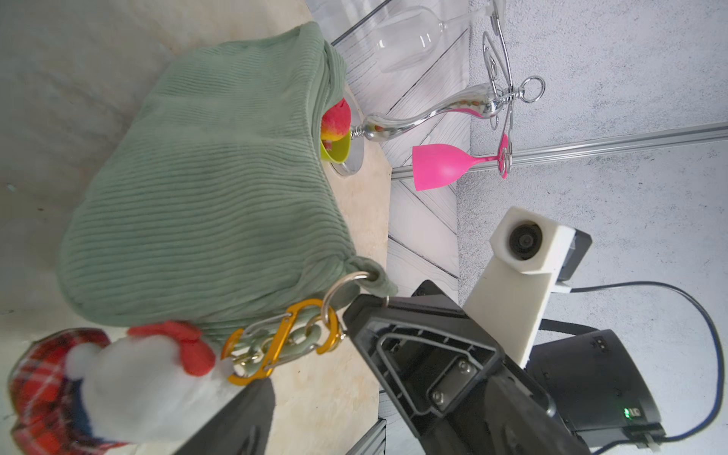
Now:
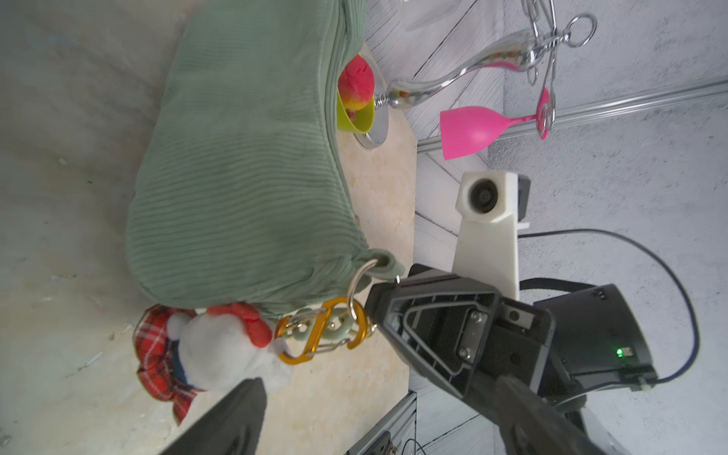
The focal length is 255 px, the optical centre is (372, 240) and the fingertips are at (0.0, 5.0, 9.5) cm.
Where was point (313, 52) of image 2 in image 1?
[301, 89]
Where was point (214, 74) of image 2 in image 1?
[198, 100]
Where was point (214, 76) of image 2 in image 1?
[198, 101]
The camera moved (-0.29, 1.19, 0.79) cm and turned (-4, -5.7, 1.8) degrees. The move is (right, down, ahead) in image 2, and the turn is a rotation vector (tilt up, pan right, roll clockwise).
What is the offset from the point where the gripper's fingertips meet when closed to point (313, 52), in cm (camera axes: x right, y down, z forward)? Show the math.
In image 1: (301, 89)
Lens distortion: small, but non-square pixels can throw off triangulation
Depth ≈ 16.9 cm
Right of the camera ≈ -3.9 cm
Down from the camera ≈ -11.7 cm
Offset = (right, down, depth) - fingertips = (-3.9, -11.7, 16.9) - (0.0, 5.0, 9.5) = (-3.9, -16.7, 7.4) cm
Between the fingers? no
